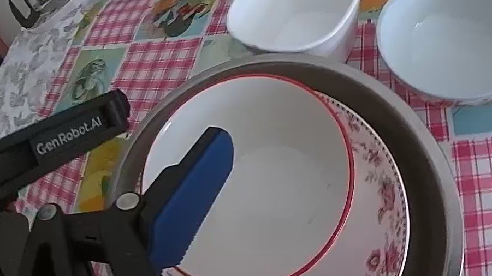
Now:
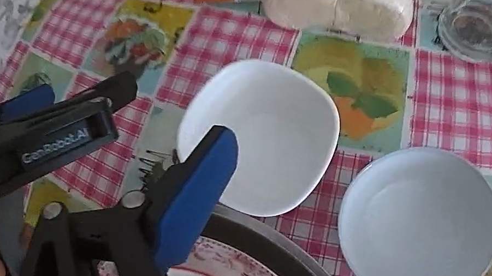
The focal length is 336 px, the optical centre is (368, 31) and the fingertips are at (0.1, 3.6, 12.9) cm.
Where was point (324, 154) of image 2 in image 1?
out of view
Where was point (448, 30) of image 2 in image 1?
out of view
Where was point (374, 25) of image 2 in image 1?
out of view
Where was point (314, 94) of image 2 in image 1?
out of view
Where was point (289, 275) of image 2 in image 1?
[342, 93]
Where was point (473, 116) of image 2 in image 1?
out of view
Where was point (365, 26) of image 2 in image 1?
out of view
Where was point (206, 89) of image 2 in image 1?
out of view
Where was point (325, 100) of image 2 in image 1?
out of view
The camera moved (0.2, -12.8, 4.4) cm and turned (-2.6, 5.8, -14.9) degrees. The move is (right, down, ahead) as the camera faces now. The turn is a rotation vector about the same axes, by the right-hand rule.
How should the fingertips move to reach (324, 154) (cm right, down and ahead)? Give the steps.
Match in image 1: out of view, so can't triangulate
Depth by eye ≈ 21.5 cm
Right of the camera ≈ -3.0 cm
Down from the camera ≈ 8.3 cm
From the fingertips = (right, down, depth) − fingertips = (-3.0, 8.3, 21.5) − (0.1, 3.6, 12.9) = (-3.1, 4.7, 8.6) cm
Between the fingers? no
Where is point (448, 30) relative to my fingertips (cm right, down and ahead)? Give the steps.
Match in image 1: out of view, so can't triangulate
Depth by eye ≈ 35.9 cm
Right of the camera ≈ 8.7 cm
Down from the camera ≈ -0.1 cm
From the fingertips = (right, down, depth) − fingertips = (8.7, -0.1, 35.9) − (0.1, 3.6, 12.9) = (8.6, -3.7, 23.0) cm
Between the fingers? no
